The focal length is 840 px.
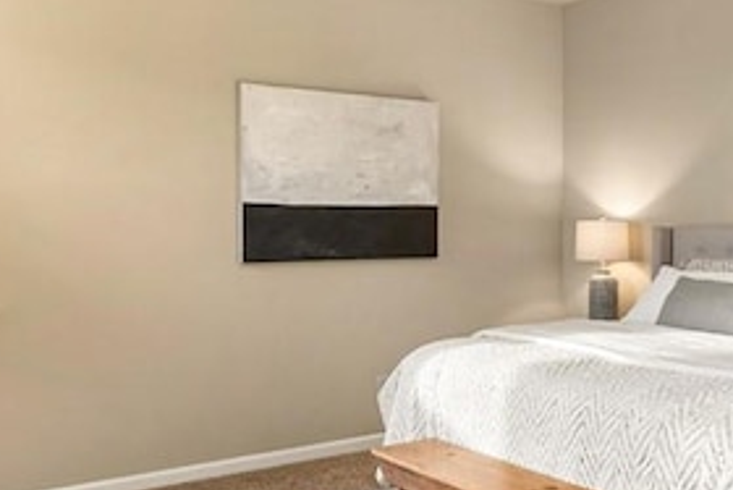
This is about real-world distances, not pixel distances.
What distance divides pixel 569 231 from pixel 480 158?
2.86 feet

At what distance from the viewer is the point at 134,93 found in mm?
4158

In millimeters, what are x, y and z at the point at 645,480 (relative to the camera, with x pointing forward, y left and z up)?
(2402, -831, -700)

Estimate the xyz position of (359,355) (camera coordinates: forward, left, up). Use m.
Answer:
(4.82, 0.02, -0.63)

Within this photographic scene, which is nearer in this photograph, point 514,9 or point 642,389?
point 642,389

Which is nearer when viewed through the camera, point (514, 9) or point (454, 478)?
point (454, 478)

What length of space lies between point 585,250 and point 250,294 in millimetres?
1988

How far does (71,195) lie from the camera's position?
4.01 meters

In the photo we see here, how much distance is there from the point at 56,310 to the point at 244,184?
3.56ft

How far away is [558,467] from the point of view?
8.74 feet

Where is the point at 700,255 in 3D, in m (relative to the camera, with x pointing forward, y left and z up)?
(4.59, -1.91, -0.06)

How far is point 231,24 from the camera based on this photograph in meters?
4.42

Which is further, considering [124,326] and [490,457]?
[124,326]

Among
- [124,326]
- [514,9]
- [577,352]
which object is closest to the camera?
[577,352]

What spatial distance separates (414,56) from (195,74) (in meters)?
1.36

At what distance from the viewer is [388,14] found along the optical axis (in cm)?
492

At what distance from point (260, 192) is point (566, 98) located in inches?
92.2

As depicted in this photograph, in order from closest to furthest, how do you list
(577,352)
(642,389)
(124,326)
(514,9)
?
(642,389), (577,352), (124,326), (514,9)

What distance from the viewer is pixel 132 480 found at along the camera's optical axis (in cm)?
416

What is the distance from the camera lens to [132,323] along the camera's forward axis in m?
4.17

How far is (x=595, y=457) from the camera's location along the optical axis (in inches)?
101

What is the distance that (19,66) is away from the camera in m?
3.89

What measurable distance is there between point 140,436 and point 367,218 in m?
1.65
